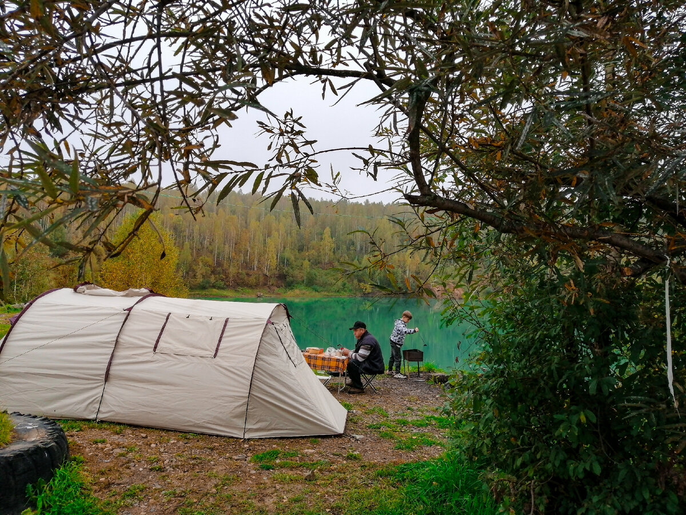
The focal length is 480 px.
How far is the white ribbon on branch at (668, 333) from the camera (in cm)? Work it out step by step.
Opposite edges: (667, 258), (676, 408)
True span ~ 35.0 cm
Span in pixels = sqrt((676 - 667)**2 + (408 - 258)**2) = 150 px
Depth = focal length * true span / span in pixels = 480 * 35.0 / 150 = 112.0 cm
